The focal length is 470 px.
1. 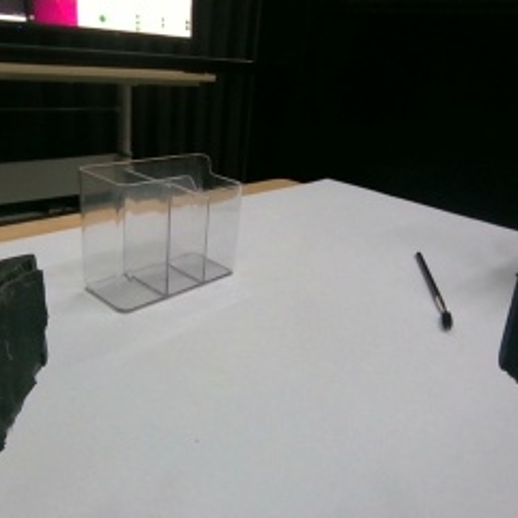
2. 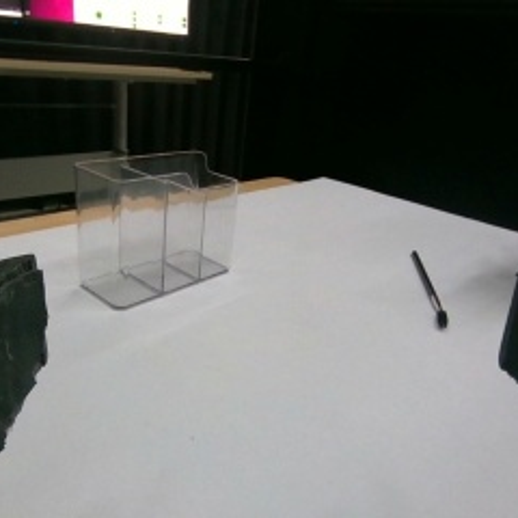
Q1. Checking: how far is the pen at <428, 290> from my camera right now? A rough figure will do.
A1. 44 cm.

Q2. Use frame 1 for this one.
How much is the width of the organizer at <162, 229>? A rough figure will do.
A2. 13 cm.

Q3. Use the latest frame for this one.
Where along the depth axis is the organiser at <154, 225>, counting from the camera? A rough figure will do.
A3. 35 cm.

